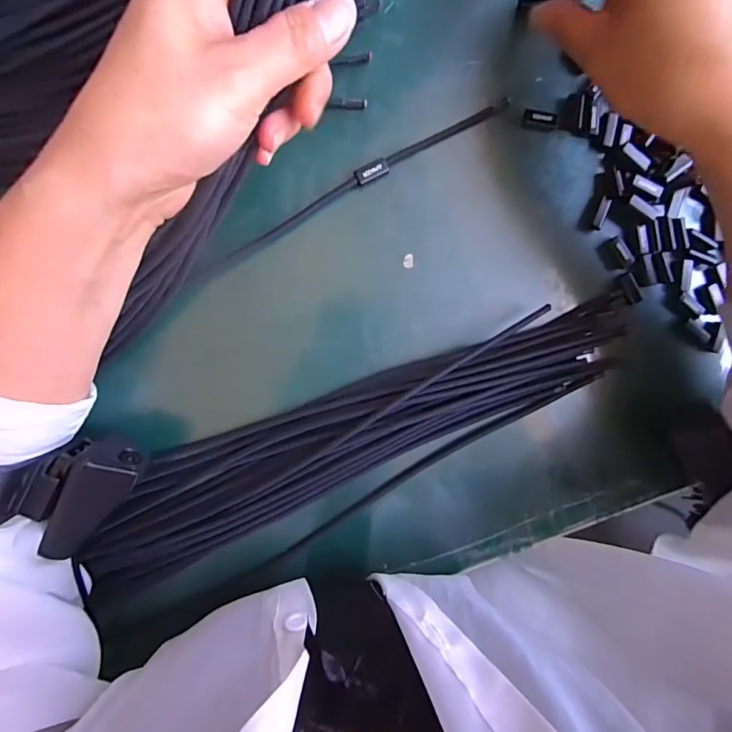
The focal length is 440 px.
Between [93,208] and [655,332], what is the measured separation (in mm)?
319

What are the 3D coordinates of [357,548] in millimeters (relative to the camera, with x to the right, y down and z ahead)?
(-5, 121, 293)

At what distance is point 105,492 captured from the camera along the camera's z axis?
0.716ft

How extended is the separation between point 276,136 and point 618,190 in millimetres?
203

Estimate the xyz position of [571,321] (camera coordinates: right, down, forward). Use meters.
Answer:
(0.127, -0.027, 0.271)

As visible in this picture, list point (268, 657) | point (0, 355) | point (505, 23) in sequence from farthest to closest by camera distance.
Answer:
point (505, 23), point (268, 657), point (0, 355)

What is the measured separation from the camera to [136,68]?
14.8 centimetres

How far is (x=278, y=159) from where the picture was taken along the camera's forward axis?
25.0 cm

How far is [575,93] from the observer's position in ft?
0.850

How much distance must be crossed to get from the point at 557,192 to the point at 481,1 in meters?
0.118

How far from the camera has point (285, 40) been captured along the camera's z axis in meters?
0.159

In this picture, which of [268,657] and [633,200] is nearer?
[268,657]

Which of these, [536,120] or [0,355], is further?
[536,120]

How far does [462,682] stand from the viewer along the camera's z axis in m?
0.189

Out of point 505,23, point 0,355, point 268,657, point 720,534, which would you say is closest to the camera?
point 0,355

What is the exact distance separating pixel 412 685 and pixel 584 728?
68mm

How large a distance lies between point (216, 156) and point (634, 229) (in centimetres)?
24.5

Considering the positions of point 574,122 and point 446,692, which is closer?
point 446,692

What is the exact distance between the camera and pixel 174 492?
0.260 metres

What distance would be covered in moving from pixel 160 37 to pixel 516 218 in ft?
0.682

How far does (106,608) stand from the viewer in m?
0.269

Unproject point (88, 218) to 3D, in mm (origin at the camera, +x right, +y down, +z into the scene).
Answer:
(-102, -54, 162)

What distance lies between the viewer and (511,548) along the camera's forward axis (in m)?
0.288
